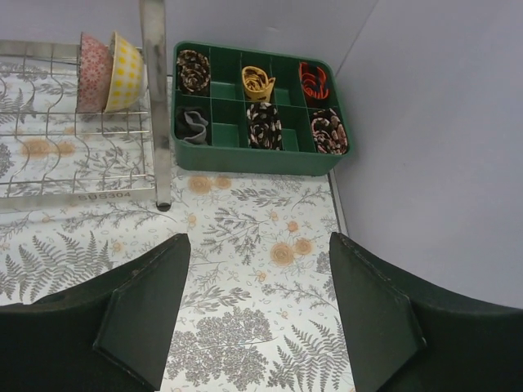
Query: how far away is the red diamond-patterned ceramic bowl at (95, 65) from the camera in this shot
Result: 17.5 inches
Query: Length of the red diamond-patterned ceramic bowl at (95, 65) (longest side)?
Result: 4.0 inches
